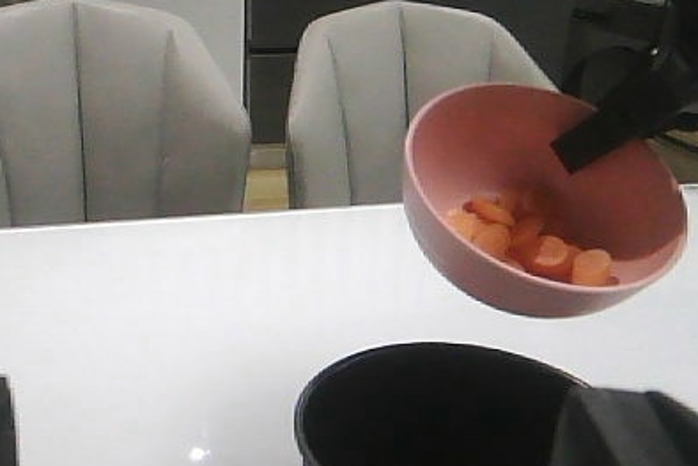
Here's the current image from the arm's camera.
[request] Is the pink bowl at [479, 139] wider than a width of 50 mm?
[reply] Yes
[request] Right or left? Which way must the pink bowl at [479, 139] be moved for it to appear horizontally centred in the photo?
[reply] Left
